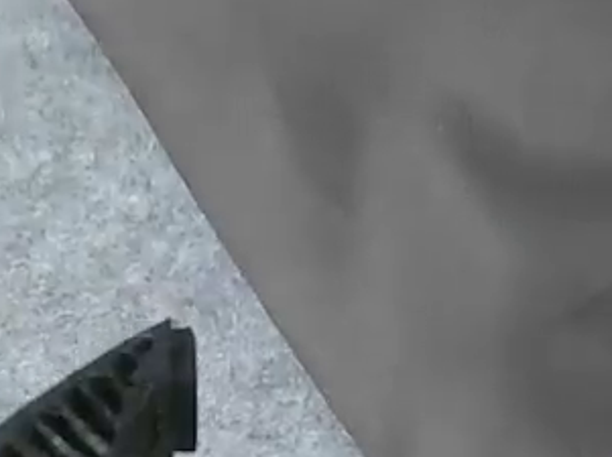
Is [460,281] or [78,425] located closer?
[78,425]

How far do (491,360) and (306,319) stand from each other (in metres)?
0.046

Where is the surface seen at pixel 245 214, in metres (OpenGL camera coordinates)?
(-0.015, 0.003, -0.220)

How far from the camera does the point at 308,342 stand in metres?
0.229

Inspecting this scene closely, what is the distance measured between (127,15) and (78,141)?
0.032 meters

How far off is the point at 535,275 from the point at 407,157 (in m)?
0.042

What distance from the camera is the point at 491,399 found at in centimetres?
23.2

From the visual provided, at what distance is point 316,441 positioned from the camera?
0.236 m

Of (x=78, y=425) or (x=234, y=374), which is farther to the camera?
(x=234, y=374)

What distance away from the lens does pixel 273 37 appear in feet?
0.692

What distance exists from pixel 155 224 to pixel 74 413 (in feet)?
0.381

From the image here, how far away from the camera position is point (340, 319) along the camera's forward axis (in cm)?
22.8

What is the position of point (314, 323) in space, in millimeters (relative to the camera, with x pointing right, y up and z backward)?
(2, -24, -228)

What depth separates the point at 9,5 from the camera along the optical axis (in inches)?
8.29

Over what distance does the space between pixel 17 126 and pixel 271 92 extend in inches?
2.42

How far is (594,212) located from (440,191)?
0.036 m

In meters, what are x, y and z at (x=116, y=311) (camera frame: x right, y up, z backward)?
(-0.047, -0.021, -0.228)

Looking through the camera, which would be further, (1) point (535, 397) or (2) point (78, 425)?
(1) point (535, 397)

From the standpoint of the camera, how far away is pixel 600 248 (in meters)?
0.221

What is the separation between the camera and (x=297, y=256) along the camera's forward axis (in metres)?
0.224

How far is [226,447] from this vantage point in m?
0.237
